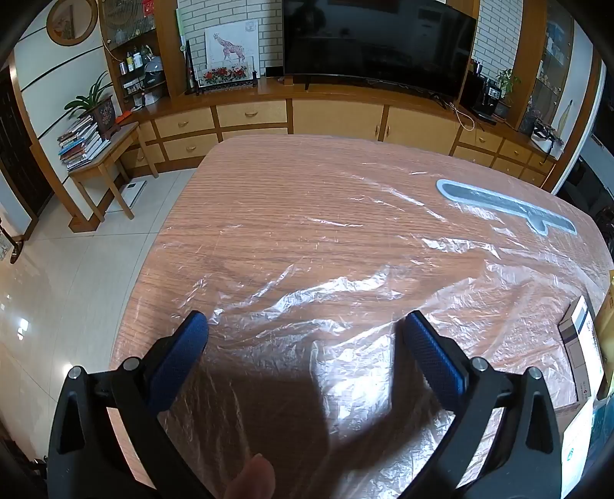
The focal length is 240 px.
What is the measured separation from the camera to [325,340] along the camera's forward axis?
10.5cm

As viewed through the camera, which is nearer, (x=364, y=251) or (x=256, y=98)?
(x=364, y=251)

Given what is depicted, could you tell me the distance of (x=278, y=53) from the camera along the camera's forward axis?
3.957ft

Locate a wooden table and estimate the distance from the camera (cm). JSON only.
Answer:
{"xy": [268, 192], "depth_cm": 16.4}

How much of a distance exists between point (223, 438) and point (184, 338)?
5.0 cm

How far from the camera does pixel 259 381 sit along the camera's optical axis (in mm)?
93

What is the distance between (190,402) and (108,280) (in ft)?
4.392

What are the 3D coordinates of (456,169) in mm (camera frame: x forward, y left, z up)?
(192, -154, 83)

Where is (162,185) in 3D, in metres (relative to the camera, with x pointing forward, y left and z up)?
(1.373, 0.976, 0.454)

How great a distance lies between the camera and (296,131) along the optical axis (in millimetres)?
1292

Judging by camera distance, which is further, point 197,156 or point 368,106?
point 197,156

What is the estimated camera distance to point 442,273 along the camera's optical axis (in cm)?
12.6

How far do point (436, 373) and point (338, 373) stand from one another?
0.044 m

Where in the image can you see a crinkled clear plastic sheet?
(345,299)

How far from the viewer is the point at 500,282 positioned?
0.120 metres

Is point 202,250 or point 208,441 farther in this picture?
point 202,250

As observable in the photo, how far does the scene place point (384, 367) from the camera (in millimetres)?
97

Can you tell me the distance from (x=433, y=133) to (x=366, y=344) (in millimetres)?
1602

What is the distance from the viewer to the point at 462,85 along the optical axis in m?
1.021

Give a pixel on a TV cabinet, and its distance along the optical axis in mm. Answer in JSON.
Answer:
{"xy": [337, 115], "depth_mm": 1199}
